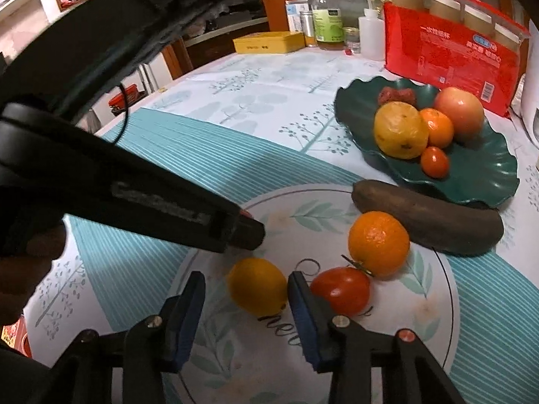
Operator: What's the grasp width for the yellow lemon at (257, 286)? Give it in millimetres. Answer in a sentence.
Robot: The real width of the yellow lemon at (257, 286) is roughly 36 millimetres.
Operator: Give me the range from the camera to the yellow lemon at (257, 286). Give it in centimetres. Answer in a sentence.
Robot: The distance between the lens and the yellow lemon at (257, 286) is 11.5 centimetres.
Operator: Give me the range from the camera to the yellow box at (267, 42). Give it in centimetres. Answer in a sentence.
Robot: From the lens, the yellow box at (267, 42) is about 47.2 centimetres away.
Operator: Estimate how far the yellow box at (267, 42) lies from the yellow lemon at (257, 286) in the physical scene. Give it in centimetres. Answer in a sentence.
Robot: The distance separating the yellow lemon at (257, 286) and the yellow box at (267, 42) is roughly 60.4 centimetres.
